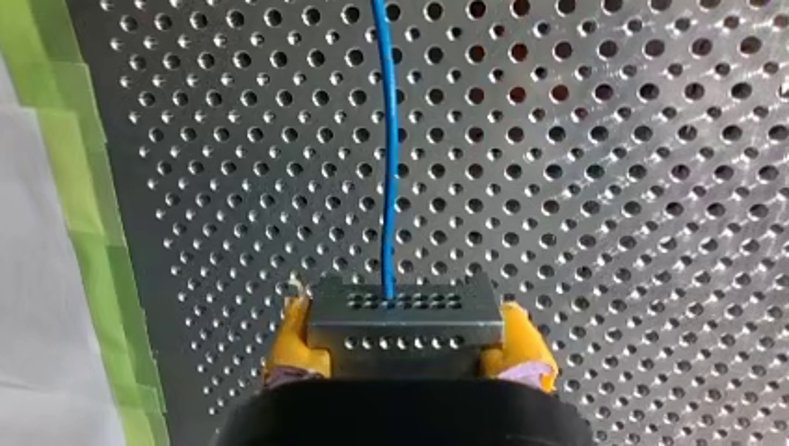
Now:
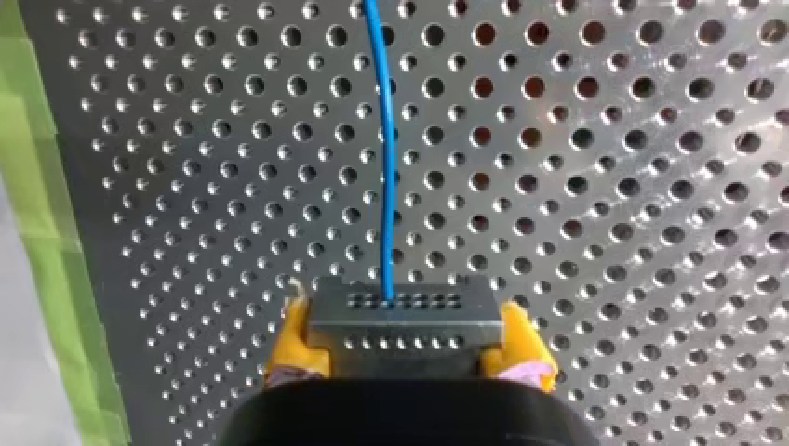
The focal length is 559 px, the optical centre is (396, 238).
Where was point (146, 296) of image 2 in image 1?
[184, 281]
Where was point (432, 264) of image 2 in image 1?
[436, 242]
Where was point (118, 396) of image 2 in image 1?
[156, 373]
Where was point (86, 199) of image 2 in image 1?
[131, 198]
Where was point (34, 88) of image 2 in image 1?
[85, 103]
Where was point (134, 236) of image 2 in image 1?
[175, 229]
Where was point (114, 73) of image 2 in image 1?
[160, 89]
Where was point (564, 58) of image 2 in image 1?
[540, 68]
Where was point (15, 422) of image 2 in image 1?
[55, 405]
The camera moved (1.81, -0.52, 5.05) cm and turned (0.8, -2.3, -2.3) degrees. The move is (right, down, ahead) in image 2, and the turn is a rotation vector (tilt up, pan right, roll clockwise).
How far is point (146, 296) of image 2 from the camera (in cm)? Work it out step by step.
In image 1: (184, 281)
Lens distortion: small
Corrected for the turn = (184, 281) rotated by (-0.8, 2.3, 2.3) degrees = (207, 280)
Shift in x = 207 - 146 = 61 px
Pixels from centre = 207 - 396 = -189 px
Depth = (focal length * move right - pixels from centre * move ahead) / shift = (559 * 1.81 - (-189) * 5.05) / 61 = (1011.79 - (-954.45)) / 61 = 1966.24 / 61 = 32.2 cm
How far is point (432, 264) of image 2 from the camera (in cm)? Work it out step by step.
In image 1: (436, 242)
Lens distortion: small
Corrected for the turn = (436, 242) rotated by (-0.8, 2.3, 2.3) degrees = (458, 252)
Shift in x = 458 - 432 = 26 px
Pixels from centre = 458 - 396 = 62 px
Depth = (focal length * move right - pixels from centre * move ahead) / shift = (559 * 1.81 - 62 * 5.05) / 26 = (1011.79 - 313.1) / 26 = 698.69 / 26 = 26.9 cm
